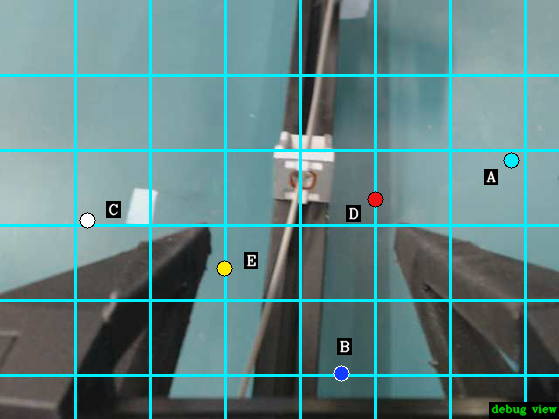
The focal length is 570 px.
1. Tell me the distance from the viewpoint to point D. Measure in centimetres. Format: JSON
{"estimate_cm": 24.7}
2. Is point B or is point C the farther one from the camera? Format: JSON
{"estimate": "point C"}
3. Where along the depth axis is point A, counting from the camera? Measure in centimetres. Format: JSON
{"estimate_cm": 25.6}
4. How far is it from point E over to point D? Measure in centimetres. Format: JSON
{"estimate_cm": 7.2}
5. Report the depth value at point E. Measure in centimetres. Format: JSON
{"estimate_cm": 23.3}
